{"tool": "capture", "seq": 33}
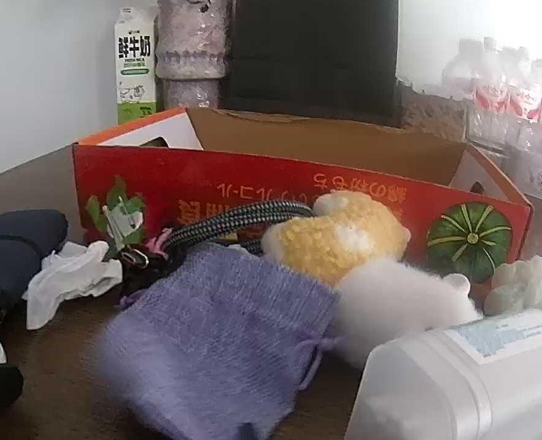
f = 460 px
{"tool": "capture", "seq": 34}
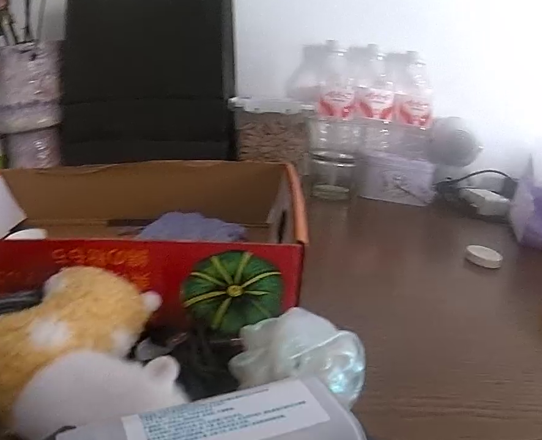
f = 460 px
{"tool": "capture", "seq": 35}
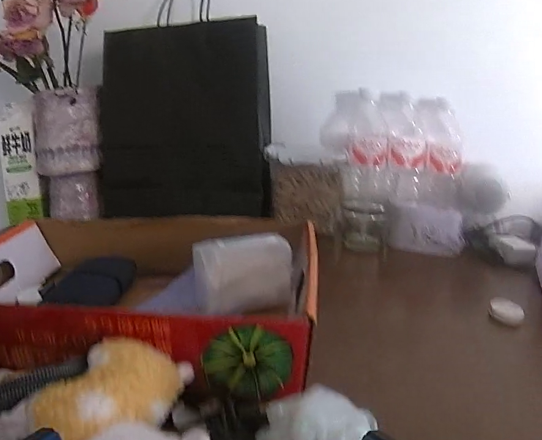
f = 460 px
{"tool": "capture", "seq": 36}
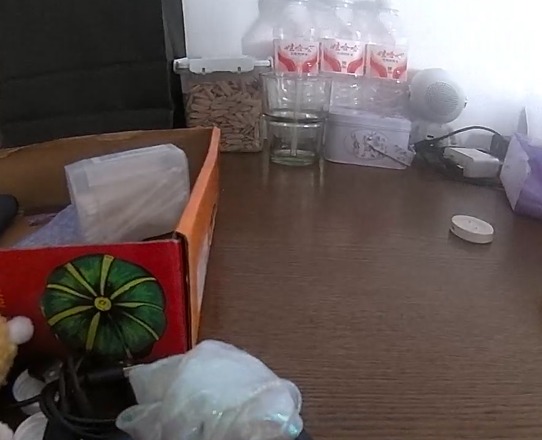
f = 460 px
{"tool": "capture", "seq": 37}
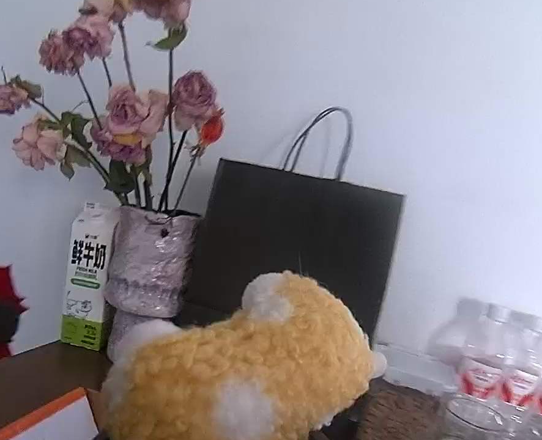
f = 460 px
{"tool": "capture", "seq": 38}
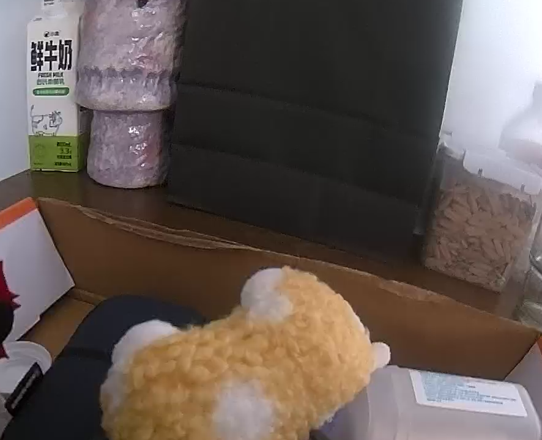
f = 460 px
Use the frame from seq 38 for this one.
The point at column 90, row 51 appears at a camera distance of 17.6 inches.
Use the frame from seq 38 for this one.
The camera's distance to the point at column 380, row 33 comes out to 14.8 inches.
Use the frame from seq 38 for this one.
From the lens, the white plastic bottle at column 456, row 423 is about 6.1 inches away.
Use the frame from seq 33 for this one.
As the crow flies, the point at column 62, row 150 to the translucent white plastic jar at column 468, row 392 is 26.3 inches.
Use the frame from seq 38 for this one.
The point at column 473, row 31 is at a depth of 17.4 inches.
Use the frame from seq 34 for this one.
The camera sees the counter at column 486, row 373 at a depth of 10.5 inches.
